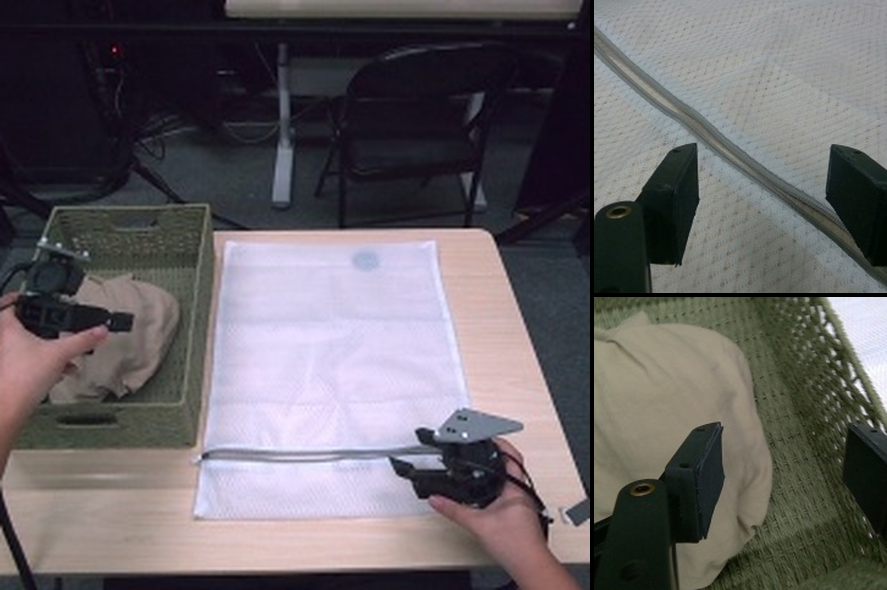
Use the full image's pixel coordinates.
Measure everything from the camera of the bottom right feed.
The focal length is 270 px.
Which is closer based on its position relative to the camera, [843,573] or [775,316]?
[843,573]

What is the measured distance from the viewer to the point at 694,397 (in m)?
0.209

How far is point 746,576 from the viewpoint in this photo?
0.785 feet

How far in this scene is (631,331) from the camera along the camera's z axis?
21.4cm

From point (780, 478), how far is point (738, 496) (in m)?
0.071

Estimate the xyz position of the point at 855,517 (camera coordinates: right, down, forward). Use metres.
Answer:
(0.105, 0.067, 0.231)

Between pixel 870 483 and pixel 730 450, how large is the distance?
13.6 centimetres

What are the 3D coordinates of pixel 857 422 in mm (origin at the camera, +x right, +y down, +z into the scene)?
(88, -16, 191)

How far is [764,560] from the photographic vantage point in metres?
0.243

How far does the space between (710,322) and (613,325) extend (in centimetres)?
10.6

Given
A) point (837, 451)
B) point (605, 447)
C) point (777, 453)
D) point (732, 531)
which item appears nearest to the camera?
point (732, 531)

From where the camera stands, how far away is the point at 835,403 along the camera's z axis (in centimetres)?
21.3

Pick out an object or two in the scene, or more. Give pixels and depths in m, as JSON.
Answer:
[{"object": "green woven basket", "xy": [802, 377], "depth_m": 0.254}, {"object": "beige cloth", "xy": [643, 419], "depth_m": 0.198}]

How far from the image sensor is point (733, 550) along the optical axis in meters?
0.179

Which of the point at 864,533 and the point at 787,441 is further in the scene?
the point at 787,441

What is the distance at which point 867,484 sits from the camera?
8.7 centimetres

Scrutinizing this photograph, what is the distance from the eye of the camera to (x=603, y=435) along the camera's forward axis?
7.92 inches

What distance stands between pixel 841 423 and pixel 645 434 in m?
0.151
